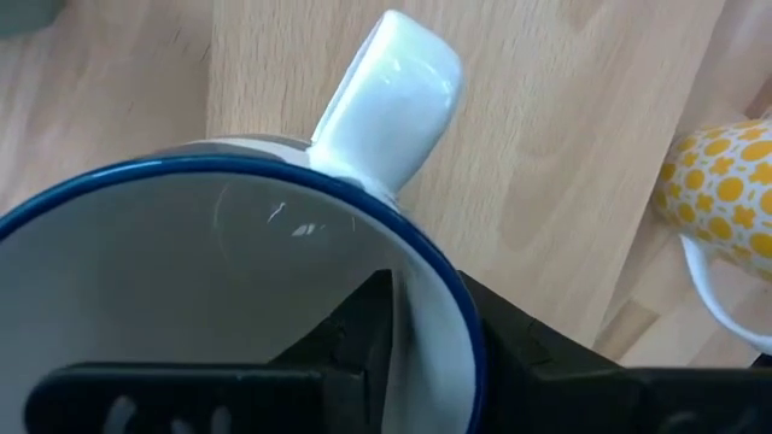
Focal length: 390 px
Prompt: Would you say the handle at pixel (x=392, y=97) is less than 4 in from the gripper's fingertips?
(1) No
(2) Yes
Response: (2)

